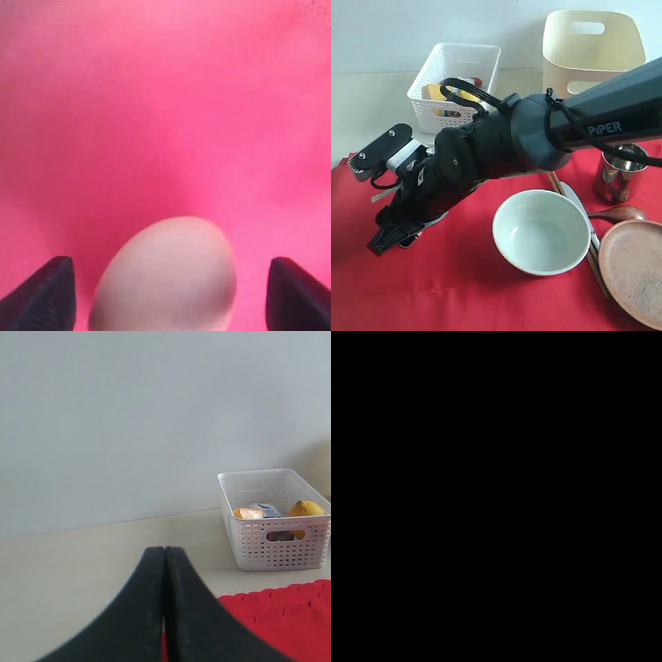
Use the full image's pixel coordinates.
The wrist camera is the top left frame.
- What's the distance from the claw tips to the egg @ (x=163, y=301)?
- 11 mm
